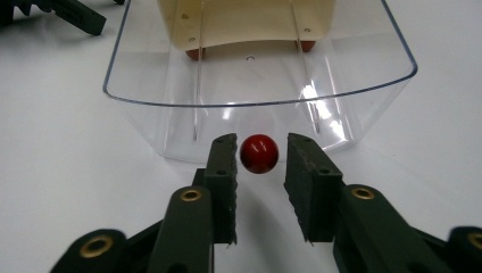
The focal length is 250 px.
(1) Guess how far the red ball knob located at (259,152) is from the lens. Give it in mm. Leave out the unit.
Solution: 89
